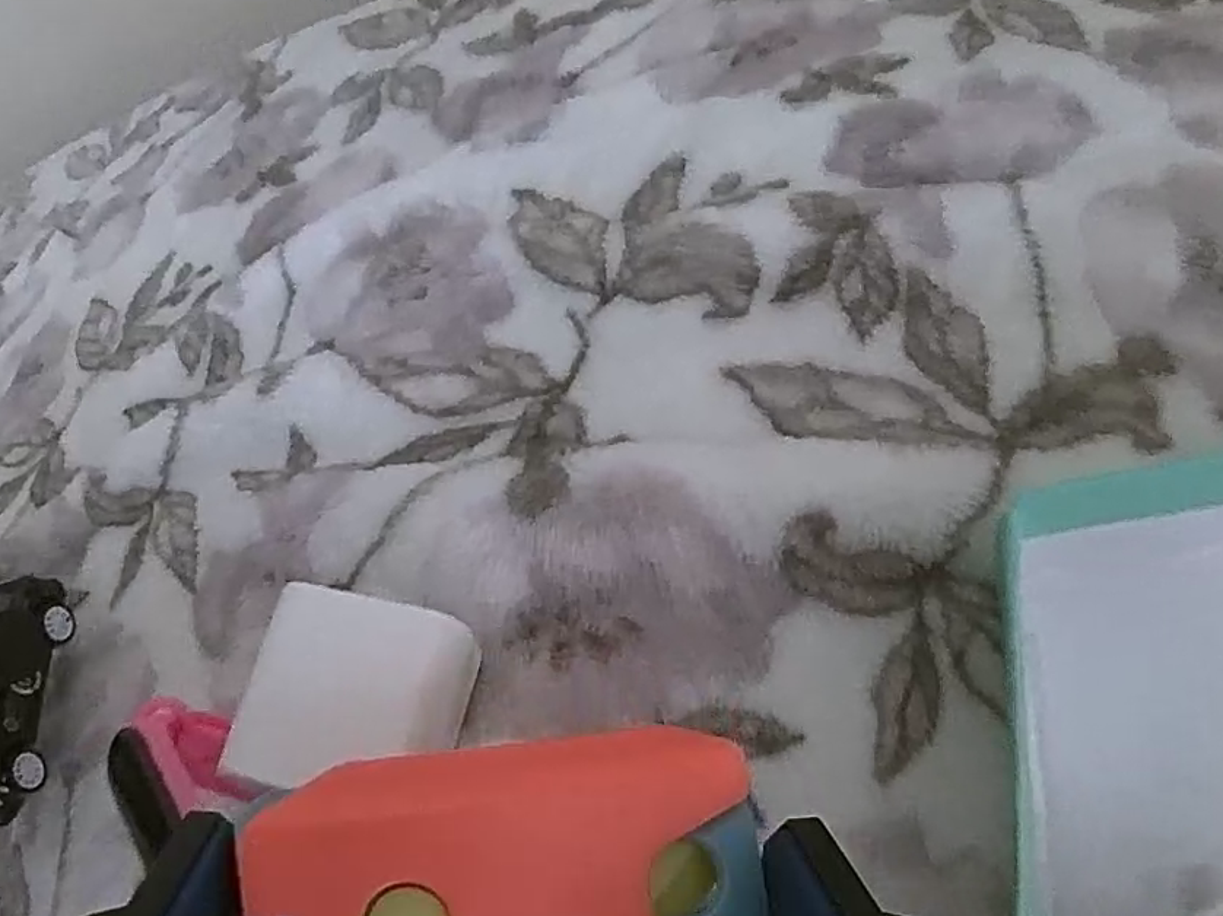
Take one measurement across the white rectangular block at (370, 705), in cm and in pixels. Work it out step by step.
True span ≈ 4.2 cm
Edges: (253, 671), (460, 732)
Span in pixels = sqrt((460 - 253)^2 + (732 - 671)^2) = 216 px
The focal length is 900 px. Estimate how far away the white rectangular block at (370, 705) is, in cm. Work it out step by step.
Depth = focal length * true span / span in pixels = 900 * 4.2 / 216 = 17.5 cm
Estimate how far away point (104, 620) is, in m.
0.256
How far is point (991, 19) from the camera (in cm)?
18.7
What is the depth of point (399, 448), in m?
0.220
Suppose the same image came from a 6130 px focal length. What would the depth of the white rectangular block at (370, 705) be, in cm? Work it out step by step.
Depth = focal length * true span / span in pixels = 6130 * 4.2 / 216 = 119.2 cm
